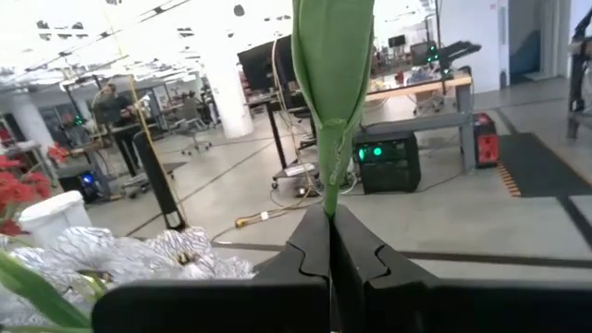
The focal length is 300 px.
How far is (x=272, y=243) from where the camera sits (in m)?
2.346

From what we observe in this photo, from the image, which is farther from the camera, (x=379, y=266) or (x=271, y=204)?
(x=271, y=204)

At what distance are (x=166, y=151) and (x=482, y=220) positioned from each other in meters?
4.924

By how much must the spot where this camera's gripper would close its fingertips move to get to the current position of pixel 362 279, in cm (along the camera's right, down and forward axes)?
(0.2, 0.5, -4.7)

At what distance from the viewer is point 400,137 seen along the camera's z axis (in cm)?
255.5

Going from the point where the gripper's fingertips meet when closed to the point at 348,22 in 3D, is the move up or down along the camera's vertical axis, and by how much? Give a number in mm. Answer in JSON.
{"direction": "up", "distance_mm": 57}

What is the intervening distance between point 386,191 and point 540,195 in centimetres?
112.5

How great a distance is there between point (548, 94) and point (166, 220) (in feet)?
17.942

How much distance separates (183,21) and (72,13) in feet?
5.228

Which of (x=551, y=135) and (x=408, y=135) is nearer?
(x=408, y=135)

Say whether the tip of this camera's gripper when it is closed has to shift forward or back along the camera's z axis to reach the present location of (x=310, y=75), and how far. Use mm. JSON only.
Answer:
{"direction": "back", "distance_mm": 23}

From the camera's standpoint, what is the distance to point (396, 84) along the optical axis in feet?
9.328

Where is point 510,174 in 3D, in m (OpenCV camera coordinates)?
(1.764, 0.056, 2.491)

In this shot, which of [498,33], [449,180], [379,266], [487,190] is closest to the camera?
[379,266]

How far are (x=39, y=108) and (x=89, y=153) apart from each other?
4.507ft

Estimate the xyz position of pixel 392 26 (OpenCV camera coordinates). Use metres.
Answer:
(1.327, -2.031, 4.269)

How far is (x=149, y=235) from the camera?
300.5cm

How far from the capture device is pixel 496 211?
6.765 feet

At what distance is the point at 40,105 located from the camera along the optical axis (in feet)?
15.499

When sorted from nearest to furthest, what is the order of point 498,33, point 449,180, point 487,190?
point 487,190 → point 449,180 → point 498,33

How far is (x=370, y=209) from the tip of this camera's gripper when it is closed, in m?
2.482

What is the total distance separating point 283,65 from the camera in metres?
2.816

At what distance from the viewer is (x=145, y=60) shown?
4973mm

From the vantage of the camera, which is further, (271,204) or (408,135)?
(271,204)

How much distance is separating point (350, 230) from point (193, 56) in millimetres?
5810

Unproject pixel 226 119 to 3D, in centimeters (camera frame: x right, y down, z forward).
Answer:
(-136.3, -88.3, 550.4)

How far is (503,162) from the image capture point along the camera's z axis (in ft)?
8.998
